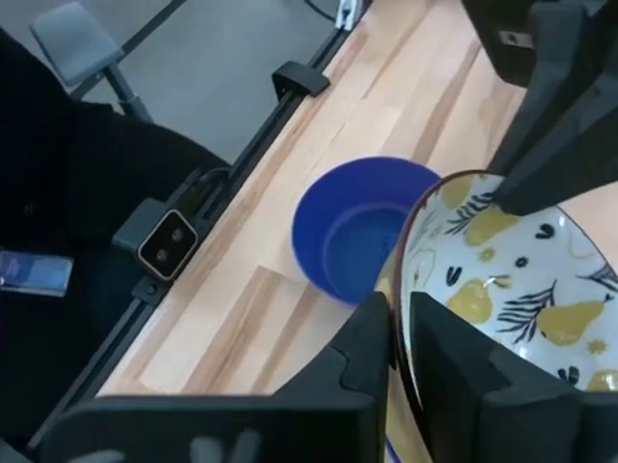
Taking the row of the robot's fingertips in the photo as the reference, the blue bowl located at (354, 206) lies above it.
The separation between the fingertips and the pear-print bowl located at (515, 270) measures 63 mm.
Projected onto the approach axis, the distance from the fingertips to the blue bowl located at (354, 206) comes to 221 mm.
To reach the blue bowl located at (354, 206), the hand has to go left.
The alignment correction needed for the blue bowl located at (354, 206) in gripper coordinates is 15 mm left and 41 mm down.
